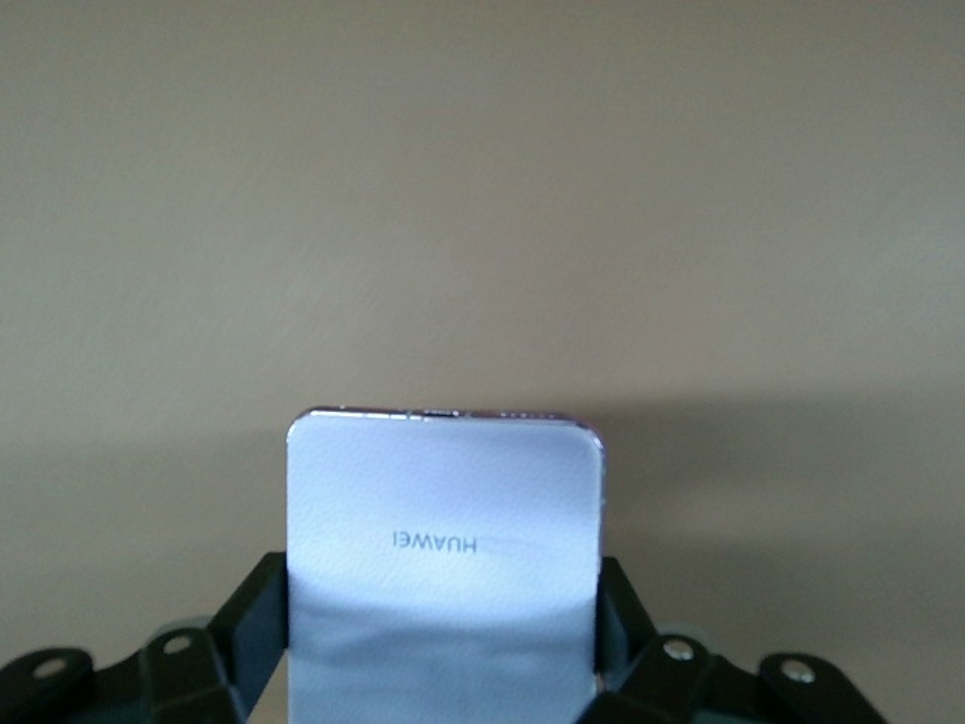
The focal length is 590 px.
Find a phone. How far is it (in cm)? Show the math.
Position in the image: (444, 527)
Opposite edges: (288, 565), (599, 565)
Size in pixels = 599 - 288 = 311 px
Physical size ≈ 7.3 cm
Depth = focal length * physical size / size in pixels = 590 * 7.3 / 311 = 13.8 cm
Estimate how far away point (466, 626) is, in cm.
13.5
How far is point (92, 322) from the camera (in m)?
0.211
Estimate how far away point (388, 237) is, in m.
0.207
